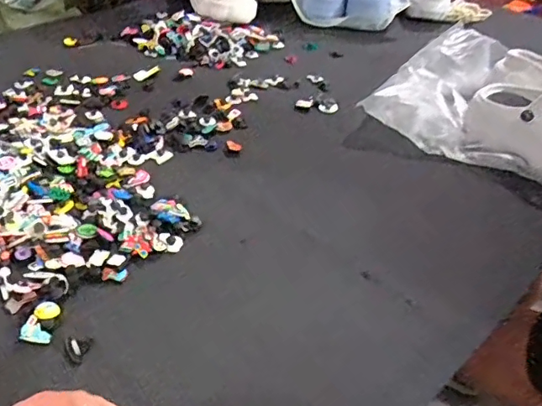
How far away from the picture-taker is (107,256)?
1.761ft

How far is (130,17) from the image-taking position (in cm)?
107.5

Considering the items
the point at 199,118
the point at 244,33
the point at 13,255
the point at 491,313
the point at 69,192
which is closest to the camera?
the point at 13,255

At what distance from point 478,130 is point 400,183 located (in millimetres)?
132

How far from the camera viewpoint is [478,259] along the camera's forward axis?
843mm

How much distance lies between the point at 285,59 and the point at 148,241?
0.556 meters

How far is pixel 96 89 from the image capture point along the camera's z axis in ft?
2.676

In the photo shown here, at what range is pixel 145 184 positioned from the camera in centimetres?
63.5

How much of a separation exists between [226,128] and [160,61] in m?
0.253

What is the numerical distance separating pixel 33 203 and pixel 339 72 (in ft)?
2.024

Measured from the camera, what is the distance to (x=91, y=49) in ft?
3.063

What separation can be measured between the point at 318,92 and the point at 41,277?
0.563m

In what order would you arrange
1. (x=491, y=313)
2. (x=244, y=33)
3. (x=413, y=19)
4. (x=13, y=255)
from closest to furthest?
(x=13, y=255)
(x=491, y=313)
(x=244, y=33)
(x=413, y=19)

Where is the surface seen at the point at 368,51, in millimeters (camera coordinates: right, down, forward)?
(193, -309, 1068)

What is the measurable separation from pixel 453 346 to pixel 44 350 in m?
0.734

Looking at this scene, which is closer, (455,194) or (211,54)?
(455,194)

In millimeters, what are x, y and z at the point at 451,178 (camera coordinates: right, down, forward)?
(259, -36, 783)

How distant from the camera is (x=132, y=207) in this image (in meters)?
0.604

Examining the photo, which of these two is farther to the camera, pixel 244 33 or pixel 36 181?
pixel 244 33

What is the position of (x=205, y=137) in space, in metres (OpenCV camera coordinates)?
(-0.099, -0.096, 0.741)

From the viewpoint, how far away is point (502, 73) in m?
0.862

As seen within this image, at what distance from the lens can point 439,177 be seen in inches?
31.13

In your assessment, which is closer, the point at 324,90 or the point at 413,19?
the point at 324,90
